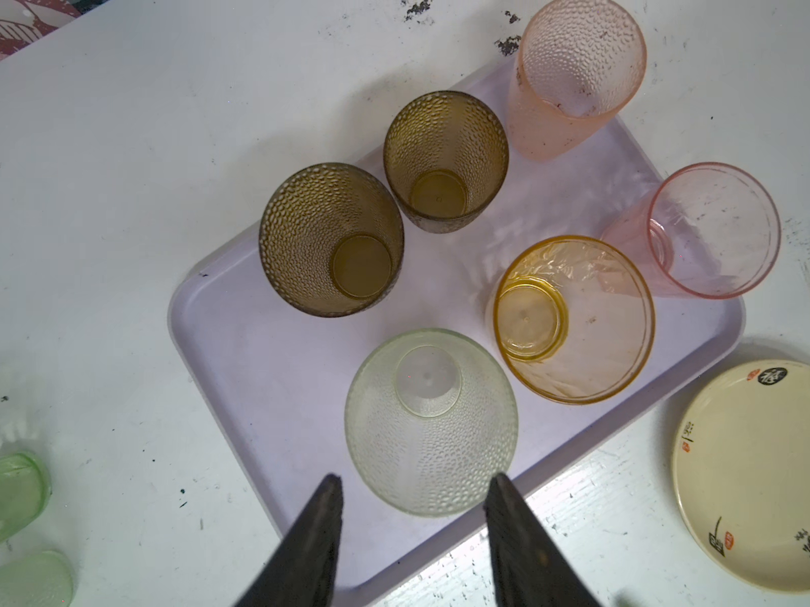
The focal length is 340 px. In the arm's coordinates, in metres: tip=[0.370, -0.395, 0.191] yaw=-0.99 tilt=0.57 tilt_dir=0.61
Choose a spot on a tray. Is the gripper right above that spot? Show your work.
Tray: at (254, 368)
Going straight down, the gripper lands at: (414, 388)
Error right in the picture ≈ -0.127 m
Error up in the picture ≈ 0.015 m
Picture right, in the arm's axes = (cos(yaw), sin(yaw)) = (cos(-0.99), sin(-0.99)) = (0.549, -0.836)
Picture up, in the arm's axes = (-sin(yaw), cos(yaw)) = (0.836, 0.549)
Move = error right × picture right + error up × picture up = -0.127 × (0.549, -0.836) + 0.015 × (0.836, 0.549) = (-0.057, 0.114) m
Target = tip + move = (0.370, -0.395) + (-0.057, 0.114) = (0.313, -0.281) m
Distance to move = √((-0.057)² + 0.114²) = 0.127 m
Lined up (within 0.02 m)? 0.127 ≥ 0.02, so no
